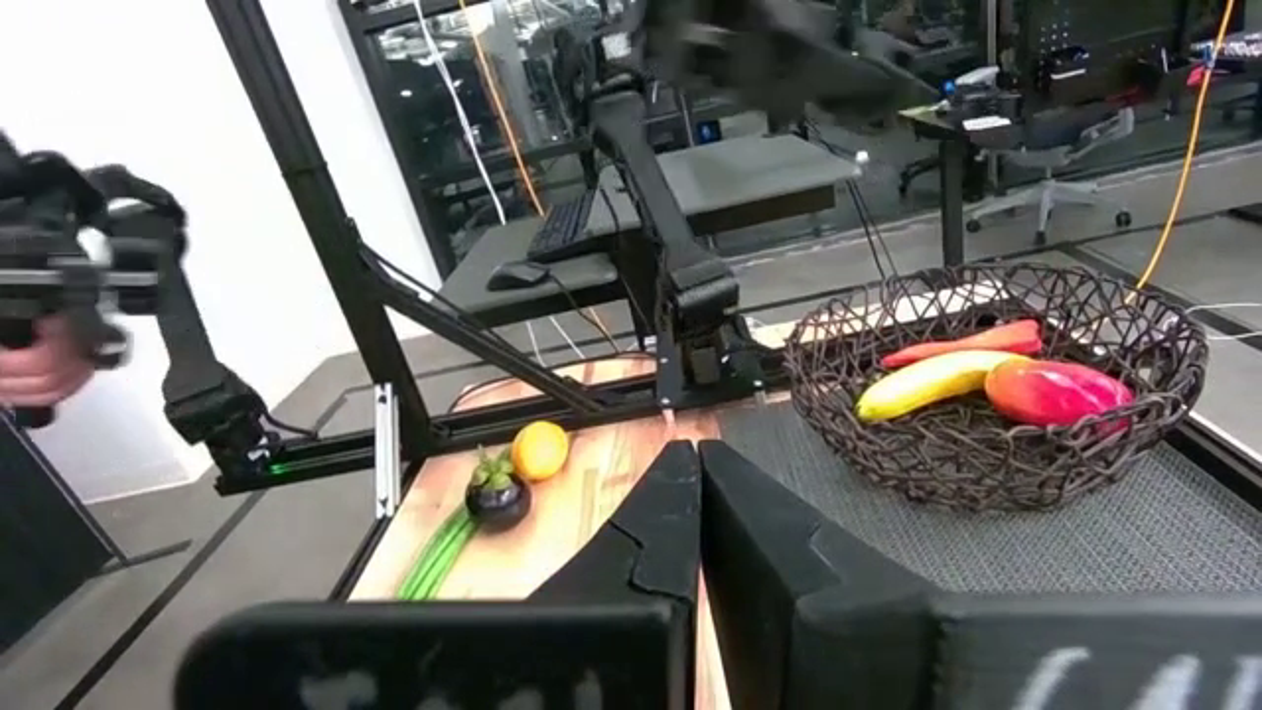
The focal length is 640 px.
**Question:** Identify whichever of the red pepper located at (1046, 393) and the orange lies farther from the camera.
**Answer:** The orange.

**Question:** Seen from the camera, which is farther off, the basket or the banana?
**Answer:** The banana.

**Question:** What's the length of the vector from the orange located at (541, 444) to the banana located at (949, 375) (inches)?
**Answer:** ~16.3 inches.

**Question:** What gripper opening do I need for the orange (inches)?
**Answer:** ~2.4 inches.

